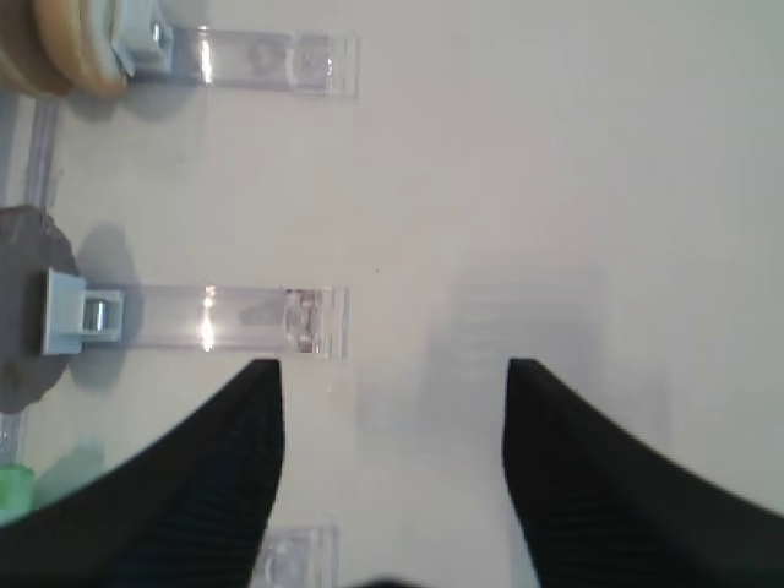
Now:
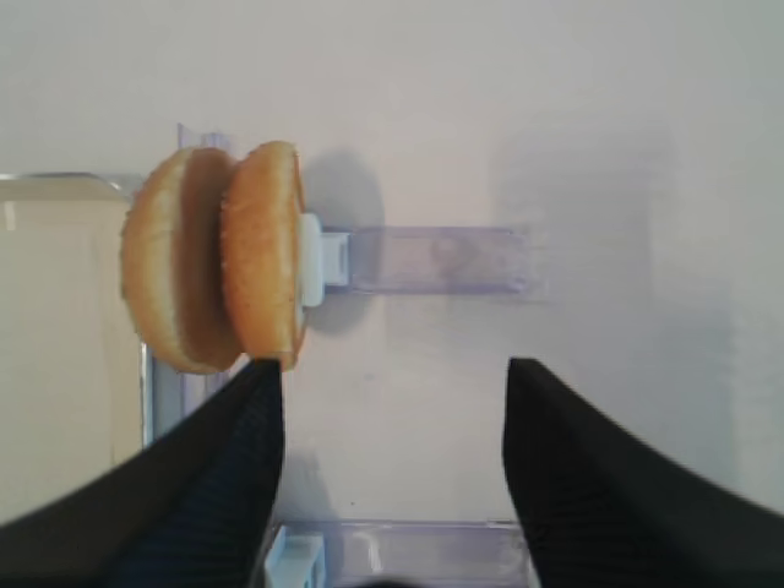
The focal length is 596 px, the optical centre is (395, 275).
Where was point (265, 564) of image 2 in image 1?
[49, 268]
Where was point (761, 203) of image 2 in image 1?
[519, 34]
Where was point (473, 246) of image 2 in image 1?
[284, 52]
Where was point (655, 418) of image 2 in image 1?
[433, 204]
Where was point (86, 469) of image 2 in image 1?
out of view
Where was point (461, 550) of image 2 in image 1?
[256, 317]
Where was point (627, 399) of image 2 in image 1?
[410, 187]
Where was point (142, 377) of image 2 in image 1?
out of view
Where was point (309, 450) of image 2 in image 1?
[120, 220]
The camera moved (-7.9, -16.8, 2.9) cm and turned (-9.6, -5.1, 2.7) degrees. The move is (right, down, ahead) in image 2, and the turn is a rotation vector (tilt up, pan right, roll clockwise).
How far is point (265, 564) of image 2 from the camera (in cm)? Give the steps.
Match in image 1: (49, 268)
Lens distortion: small
Corrected for the turn = (49, 268) rotated by (9.6, 5.1, -2.7) degrees = (110, 184)
Disparity in y = 184 - 564 = -380 px
Pixels from centre = 184 - 275 = -91 px
Depth = (focal length · move down - pixels from centre · move ahead) / disparity = (596 · (-16.8) - (-91) · 2.9) / (-380) = (-10012.8 - (-263.9)) / (-380) = -9748.9 / (-380) = 25.7 cm
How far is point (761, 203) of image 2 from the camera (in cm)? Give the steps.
Match in image 1: (519, 34)
Lens distortion: small
Corrected for the turn = (519, 34) rotated by (9.6, 5.1, -2.7) degrees = (574, -107)
Disparity in y = -107 - 203 = -310 px
Pixels from centre = -107 - 275 = -382 px
Depth = (focal length · move down - pixels from centre · move ahead) / disparity = (596 · (-16.8) - (-382) · 2.9) / (-310) = (-10012.8 - (-1107.8)) / (-310) = -8905 / (-310) = 28.7 cm
